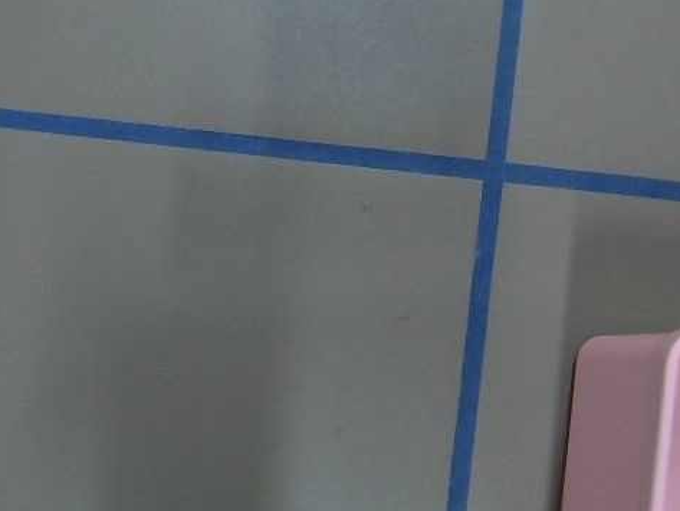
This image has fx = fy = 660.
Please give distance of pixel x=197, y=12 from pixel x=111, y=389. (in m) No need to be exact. about 0.20 metres
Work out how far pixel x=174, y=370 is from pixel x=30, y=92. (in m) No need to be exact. about 0.16 metres
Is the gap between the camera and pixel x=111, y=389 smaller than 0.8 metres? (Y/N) Y
